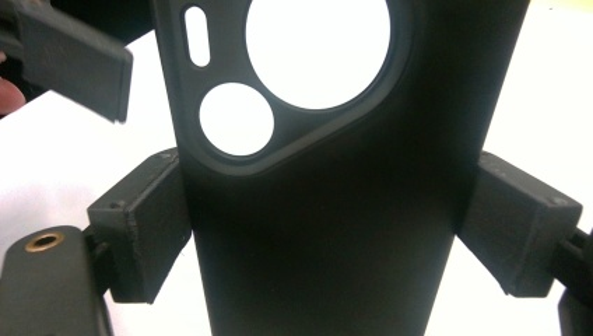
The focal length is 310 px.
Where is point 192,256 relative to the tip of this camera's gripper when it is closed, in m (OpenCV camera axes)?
(-0.078, 0.053, 0.091)

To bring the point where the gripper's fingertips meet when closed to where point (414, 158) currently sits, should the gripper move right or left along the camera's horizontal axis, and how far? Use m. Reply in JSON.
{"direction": "right", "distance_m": 0.021}

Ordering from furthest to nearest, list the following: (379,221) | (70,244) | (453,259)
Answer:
(453,259) → (379,221) → (70,244)

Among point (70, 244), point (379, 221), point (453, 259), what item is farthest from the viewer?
point (453, 259)

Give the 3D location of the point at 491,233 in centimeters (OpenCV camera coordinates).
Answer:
(5.0, 1.7, 7.7)

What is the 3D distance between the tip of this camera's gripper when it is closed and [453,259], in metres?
0.105

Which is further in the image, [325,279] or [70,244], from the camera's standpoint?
[325,279]

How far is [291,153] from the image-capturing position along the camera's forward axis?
7.5 centimetres

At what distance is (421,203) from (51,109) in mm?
437

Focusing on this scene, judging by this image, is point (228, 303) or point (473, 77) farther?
point (228, 303)

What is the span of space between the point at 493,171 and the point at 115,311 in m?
0.220

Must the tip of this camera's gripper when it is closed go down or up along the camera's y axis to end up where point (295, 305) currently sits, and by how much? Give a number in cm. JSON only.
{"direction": "down", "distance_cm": 3.5}

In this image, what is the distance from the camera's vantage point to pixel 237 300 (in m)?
0.091

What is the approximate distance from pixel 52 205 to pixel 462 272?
0.318 meters

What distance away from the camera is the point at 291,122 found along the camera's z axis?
0.239 ft

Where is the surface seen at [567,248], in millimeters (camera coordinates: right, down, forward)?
(58, 17, 65)

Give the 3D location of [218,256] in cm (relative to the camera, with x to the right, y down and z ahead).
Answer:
(-2.2, 2.6, 8.7)

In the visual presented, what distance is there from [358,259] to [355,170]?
0.090 ft

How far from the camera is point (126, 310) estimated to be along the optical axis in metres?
0.191

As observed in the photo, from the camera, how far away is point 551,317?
0.468ft

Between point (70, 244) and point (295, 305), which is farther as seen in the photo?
point (295, 305)

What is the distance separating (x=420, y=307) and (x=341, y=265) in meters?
0.031

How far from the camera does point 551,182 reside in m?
0.181

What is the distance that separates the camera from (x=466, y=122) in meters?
0.073

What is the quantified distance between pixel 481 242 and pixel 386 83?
5.0 centimetres

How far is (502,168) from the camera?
79 mm

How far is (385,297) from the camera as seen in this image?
92mm
